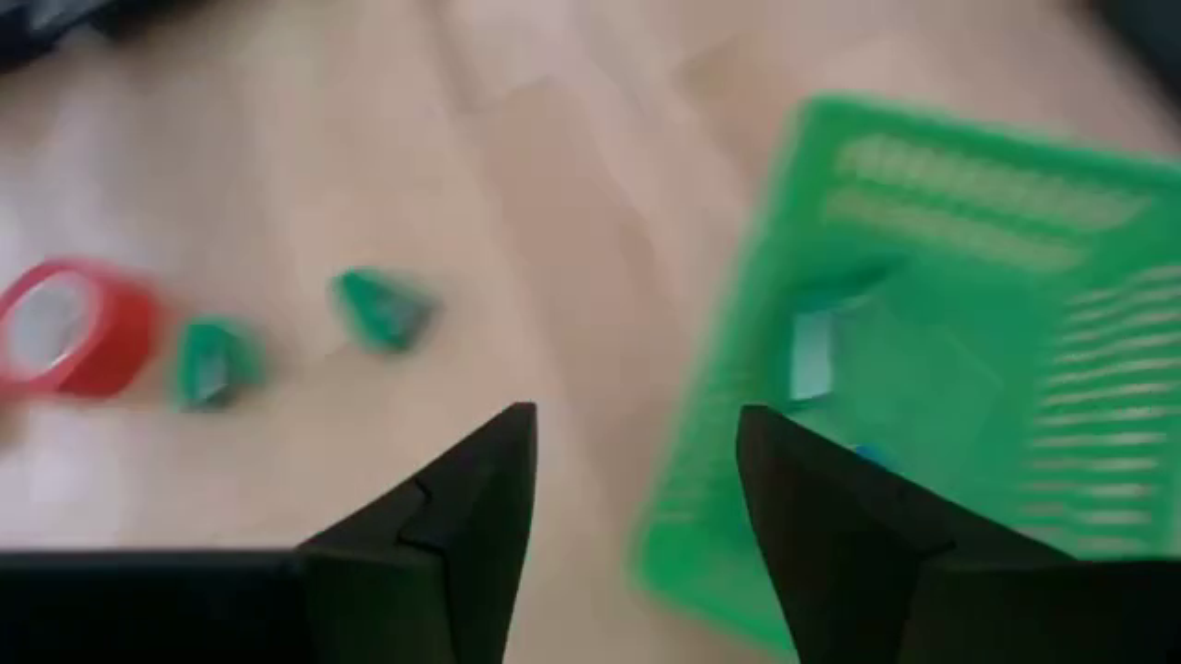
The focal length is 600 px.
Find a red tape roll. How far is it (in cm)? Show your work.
Location: (80, 312)
Edge pixels: (76, 394), (83, 260)
Size in the image = √((83 − 76)² + (394 − 260)²) = 134 px
True size ≈ 5.9 cm
Distance from the camera = focal length × true size / size in the image = 600 × 5.9 / 134 = 26.4 cm
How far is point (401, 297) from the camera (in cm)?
23.5
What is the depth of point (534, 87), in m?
0.268
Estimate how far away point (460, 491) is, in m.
0.071
